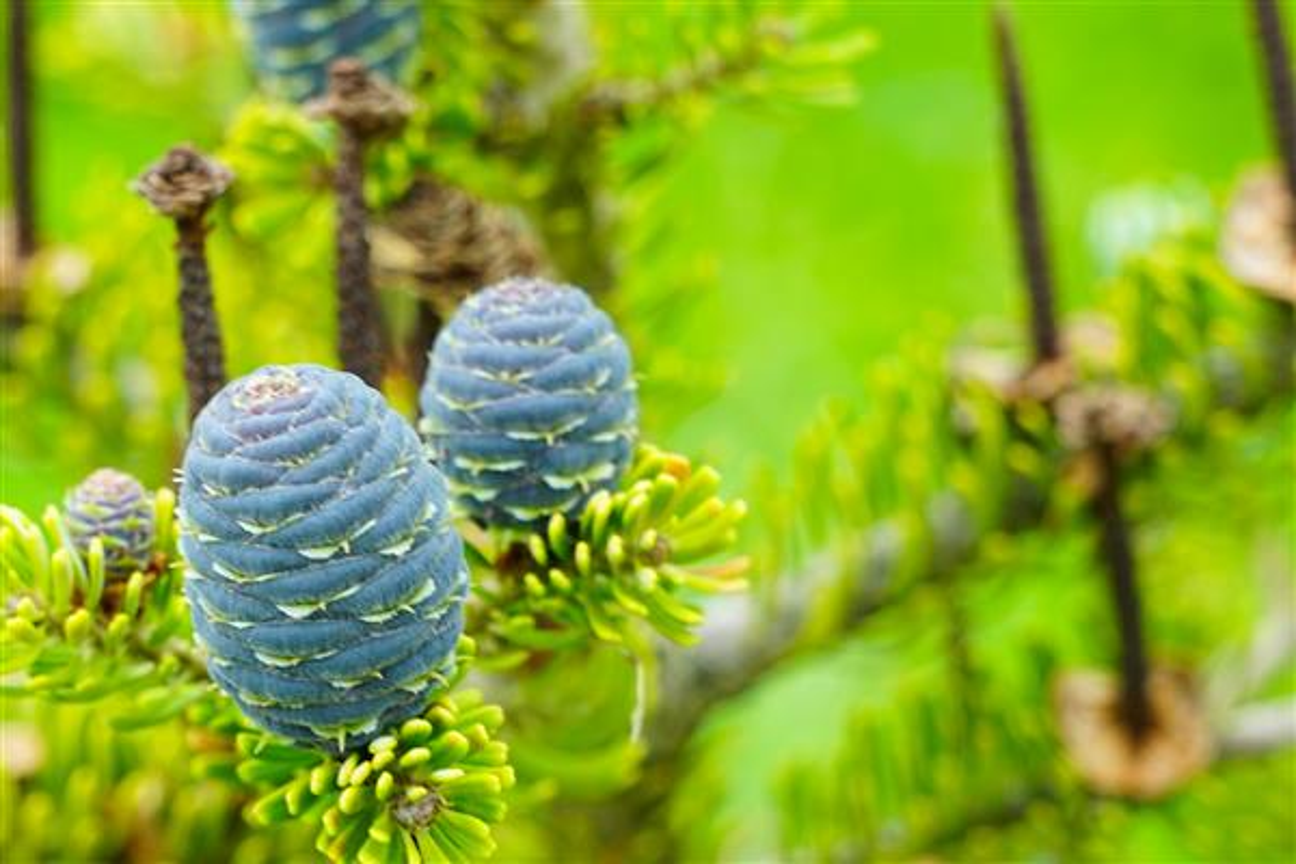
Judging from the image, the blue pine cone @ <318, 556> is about 5 cm long.
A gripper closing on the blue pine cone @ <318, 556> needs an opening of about 4 cm.
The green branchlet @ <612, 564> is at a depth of 42 cm.
